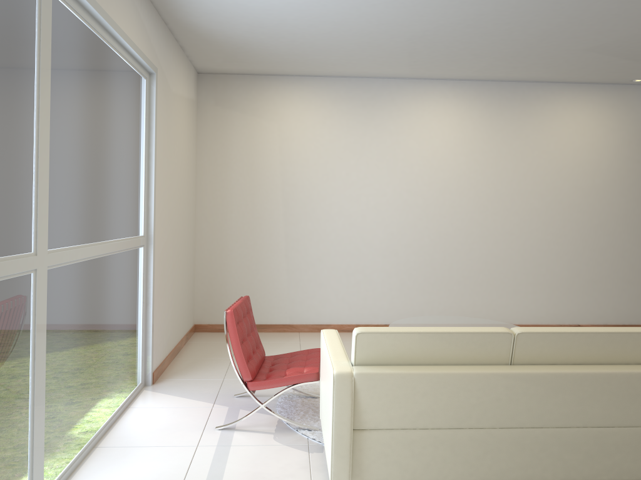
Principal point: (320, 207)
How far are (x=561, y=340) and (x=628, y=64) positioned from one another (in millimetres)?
4773

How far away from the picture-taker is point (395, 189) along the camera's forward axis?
22.8 ft

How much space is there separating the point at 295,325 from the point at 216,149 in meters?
2.38

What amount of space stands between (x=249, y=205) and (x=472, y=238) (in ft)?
9.31

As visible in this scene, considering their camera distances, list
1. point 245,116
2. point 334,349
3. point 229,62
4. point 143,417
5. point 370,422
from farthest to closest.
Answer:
1. point 245,116
2. point 229,62
3. point 143,417
4. point 334,349
5. point 370,422

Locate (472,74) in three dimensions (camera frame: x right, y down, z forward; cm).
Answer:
(184, -162, 673)

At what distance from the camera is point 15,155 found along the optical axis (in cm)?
245

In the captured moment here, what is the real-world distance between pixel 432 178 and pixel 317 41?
2.42 metres

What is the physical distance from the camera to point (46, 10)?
2.71 meters

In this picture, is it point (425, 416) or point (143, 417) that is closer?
point (425, 416)

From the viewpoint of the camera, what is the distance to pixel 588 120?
7099mm

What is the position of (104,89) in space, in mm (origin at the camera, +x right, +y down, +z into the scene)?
(-1406, -772, 3613)

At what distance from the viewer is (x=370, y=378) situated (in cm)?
260

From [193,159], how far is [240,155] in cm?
59

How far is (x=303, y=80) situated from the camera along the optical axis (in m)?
6.90

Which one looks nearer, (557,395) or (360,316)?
(557,395)

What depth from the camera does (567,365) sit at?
2720 mm

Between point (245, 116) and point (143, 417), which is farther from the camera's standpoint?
point (245, 116)

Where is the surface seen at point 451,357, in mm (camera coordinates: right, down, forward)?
(639, 732, 2702)

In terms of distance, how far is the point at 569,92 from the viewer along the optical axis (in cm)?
709

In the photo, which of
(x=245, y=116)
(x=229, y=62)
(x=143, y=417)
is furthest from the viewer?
(x=245, y=116)

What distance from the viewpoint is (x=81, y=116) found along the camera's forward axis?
3217 mm

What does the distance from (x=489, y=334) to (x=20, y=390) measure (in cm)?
220
